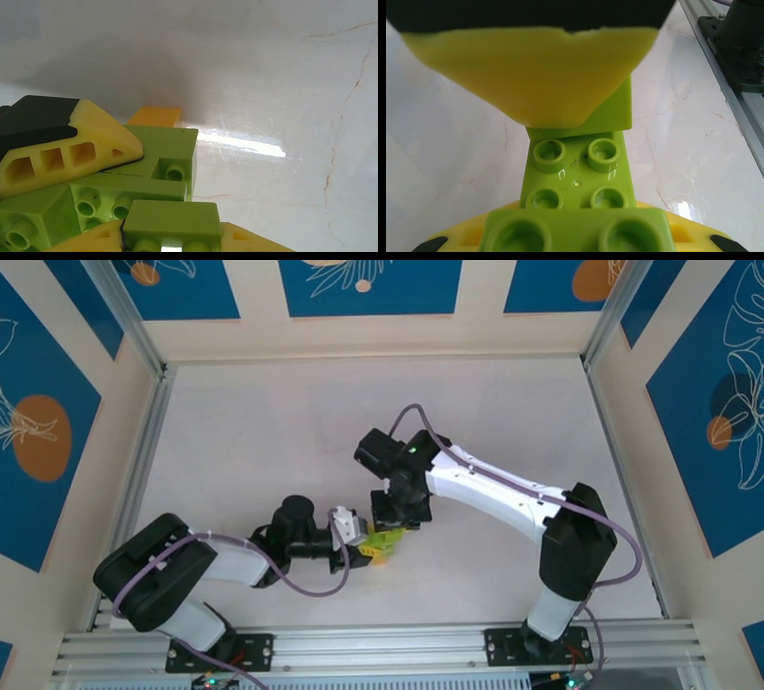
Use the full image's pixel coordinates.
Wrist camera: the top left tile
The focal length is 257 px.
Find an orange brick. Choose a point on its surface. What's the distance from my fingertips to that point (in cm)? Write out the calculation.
Where the fingertips would meet: pixel (172, 235), depth ≈ 9.4 cm
Orange brick: pixel (155, 116), depth ≈ 18.0 cm
Forward = object depth - fingertip depth = 18.0 - 9.4 = 8.6 cm
Right of the fingertips ≈ -1.1 cm
Down from the fingertips ≈ -5.3 cm
Total distance = sqrt(forward^2 + right^2 + down^2) = sqrt(8.6^2 + (-1.1)^2 + (-5.3)^2) = 10.2 cm
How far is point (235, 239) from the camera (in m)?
0.077
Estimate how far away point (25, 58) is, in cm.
19.8
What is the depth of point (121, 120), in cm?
20.7
